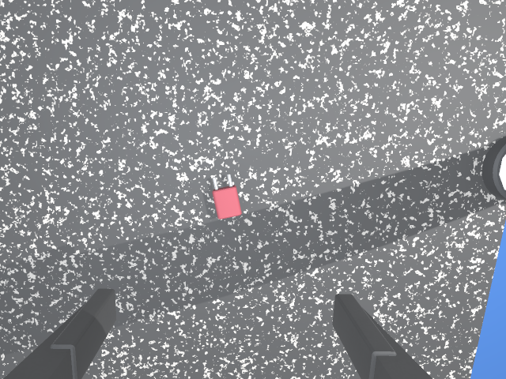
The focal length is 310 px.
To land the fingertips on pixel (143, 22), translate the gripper 10.3 centimetres left, 20.0 centimetres up and 29.7 centimetres forward.
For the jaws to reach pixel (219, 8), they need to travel 1.0 centimetres left, 21.6 centimetres up and 29.8 centimetres forward.
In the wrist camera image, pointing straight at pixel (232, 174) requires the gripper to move up.
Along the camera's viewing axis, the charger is 39.6 centimetres out.
